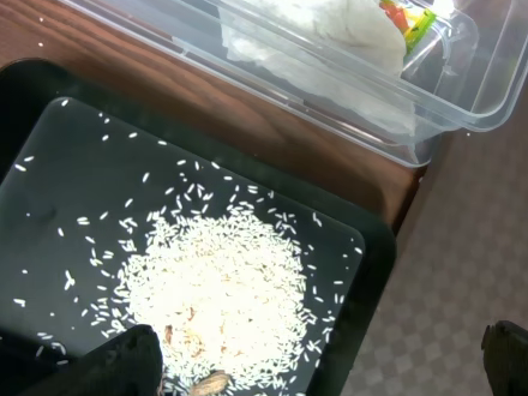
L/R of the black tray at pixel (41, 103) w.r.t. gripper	left
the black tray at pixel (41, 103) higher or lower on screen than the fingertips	higher
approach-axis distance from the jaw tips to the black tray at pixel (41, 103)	197 millimetres
